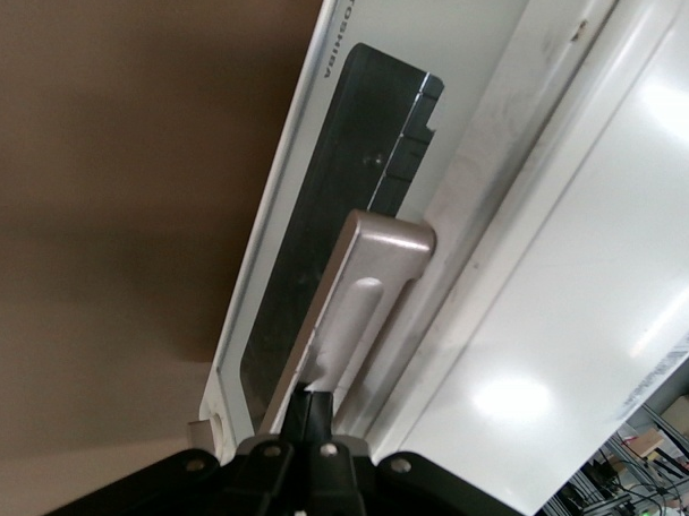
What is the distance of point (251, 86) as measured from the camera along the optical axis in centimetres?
26.9

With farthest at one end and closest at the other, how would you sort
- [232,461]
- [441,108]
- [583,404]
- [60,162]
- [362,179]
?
1. [60,162]
2. [583,404]
3. [362,179]
4. [441,108]
5. [232,461]

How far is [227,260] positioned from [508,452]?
230 mm

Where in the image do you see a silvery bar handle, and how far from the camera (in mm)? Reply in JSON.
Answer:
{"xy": [364, 292], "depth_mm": 138}

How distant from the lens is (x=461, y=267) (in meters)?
0.131

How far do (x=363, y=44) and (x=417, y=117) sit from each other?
61 millimetres

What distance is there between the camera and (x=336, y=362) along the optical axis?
5.92 inches

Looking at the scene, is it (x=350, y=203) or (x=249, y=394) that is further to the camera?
(x=249, y=394)

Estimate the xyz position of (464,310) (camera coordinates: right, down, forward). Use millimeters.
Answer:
(36, 16, 133)

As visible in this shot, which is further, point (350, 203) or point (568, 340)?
point (350, 203)

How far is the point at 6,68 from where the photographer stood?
0.216 m

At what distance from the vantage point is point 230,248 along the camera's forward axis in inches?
13.00

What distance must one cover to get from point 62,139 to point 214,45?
0.330 feet

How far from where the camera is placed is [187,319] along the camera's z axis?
35.1 centimetres

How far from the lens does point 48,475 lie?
0.385 meters

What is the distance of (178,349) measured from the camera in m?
0.365

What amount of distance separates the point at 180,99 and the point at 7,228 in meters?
0.129

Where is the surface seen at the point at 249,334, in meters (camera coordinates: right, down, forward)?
(-0.064, 0.052, 0.294)
